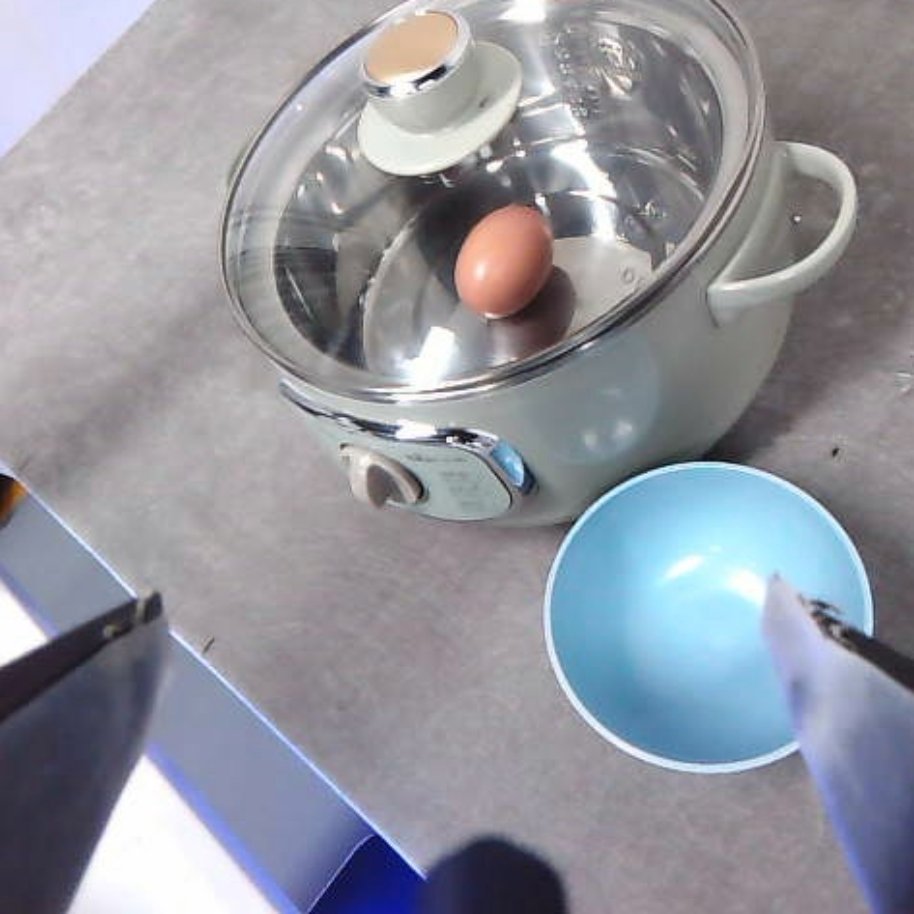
If you swept your eyes up from the bottom edge of the picture, which of the brown egg seen at [503, 257] or the lid seen at [617, 103] would you come to first?
=> the brown egg
Which direction, left or right, would you tug the lid seen at [617, 103] to get it farther from the middle of the image?
=> right
